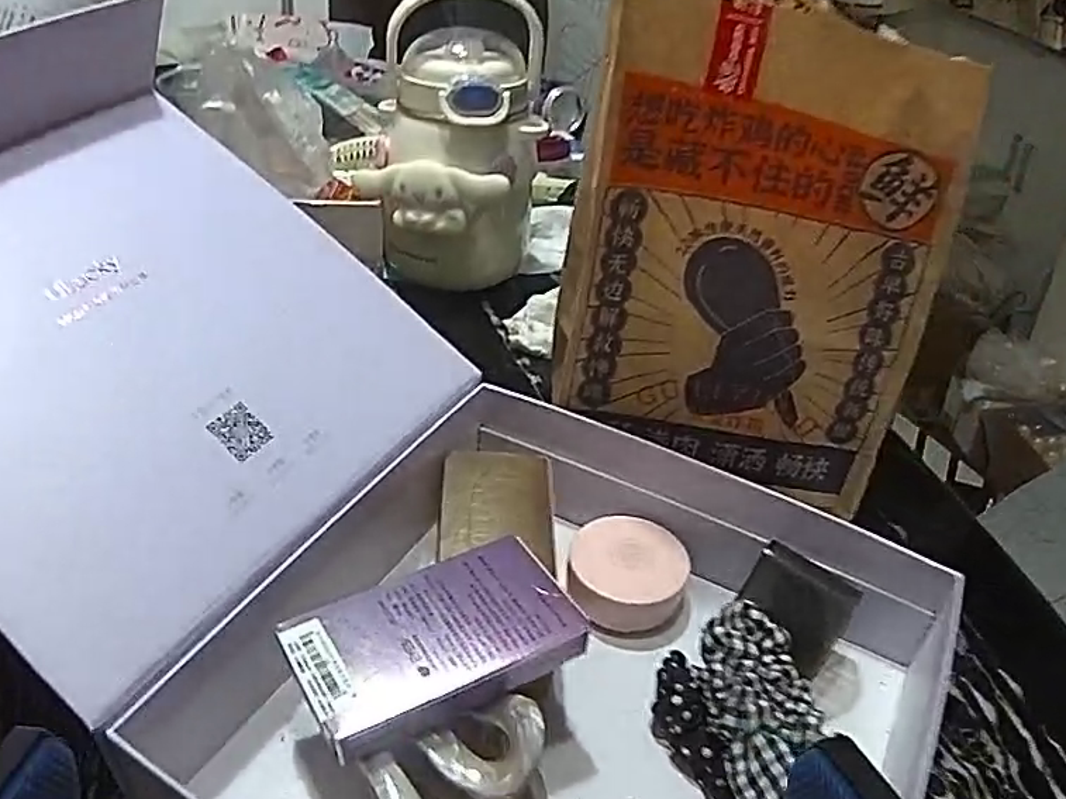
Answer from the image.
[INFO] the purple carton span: 9cm
